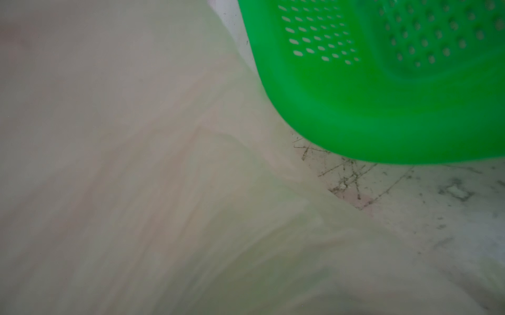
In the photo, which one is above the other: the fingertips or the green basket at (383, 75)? the green basket at (383, 75)
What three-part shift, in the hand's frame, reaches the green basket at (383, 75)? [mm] 95 millimeters to the right, then 78 millimeters up, then 76 millimeters forward
